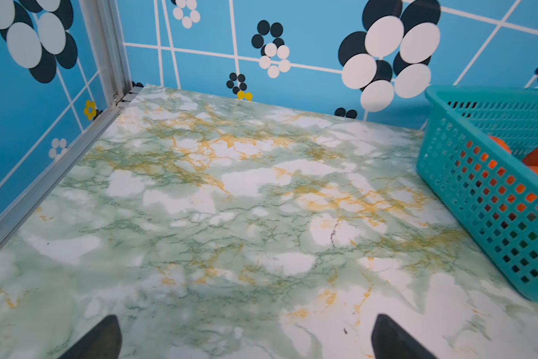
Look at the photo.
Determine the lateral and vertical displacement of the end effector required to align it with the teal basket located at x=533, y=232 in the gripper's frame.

right 278 millimeters, down 62 millimeters

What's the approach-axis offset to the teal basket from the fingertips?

~135 millimeters

